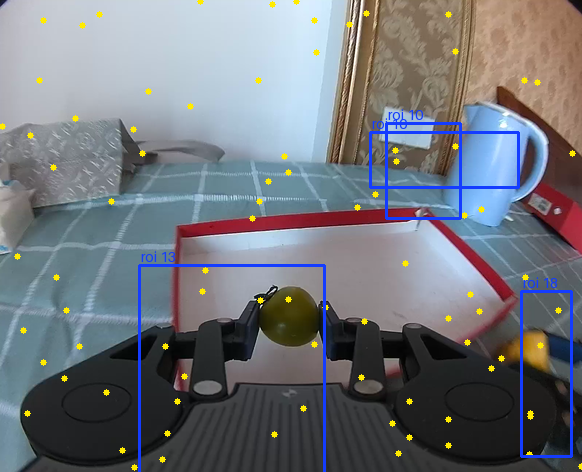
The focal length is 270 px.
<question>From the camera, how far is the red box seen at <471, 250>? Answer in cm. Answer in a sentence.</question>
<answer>The camera is separated from the red box seen at <471, 250> by 27.8 cm.</answer>
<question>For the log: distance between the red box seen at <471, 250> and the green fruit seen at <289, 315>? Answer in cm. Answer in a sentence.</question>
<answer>A string stretched from the red box seen at <471, 250> to the green fruit seen at <289, 315> would measure 26.4 cm.</answer>
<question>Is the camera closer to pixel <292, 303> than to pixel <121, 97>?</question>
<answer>Yes.</answer>
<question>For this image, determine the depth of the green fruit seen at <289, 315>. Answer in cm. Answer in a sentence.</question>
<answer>The z-distance from the camera to the green fruit seen at <289, 315> is 13.1 cm.</answer>
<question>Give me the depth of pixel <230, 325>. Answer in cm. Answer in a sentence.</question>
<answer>The distance from the camera to pixel <230, 325> comes out to 10.0 cm.</answer>
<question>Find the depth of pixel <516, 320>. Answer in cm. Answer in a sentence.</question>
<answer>Pixel <516, 320> appears at a camera distance of 23.2 cm.</answer>
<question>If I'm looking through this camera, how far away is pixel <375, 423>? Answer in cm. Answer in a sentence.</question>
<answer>The depth of pixel <375, 423> is 4.6 cm.</answer>
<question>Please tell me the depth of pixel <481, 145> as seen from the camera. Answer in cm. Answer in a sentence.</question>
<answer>In this image, the depth of pixel <481, 145> is roughly 40.7 cm.</answer>
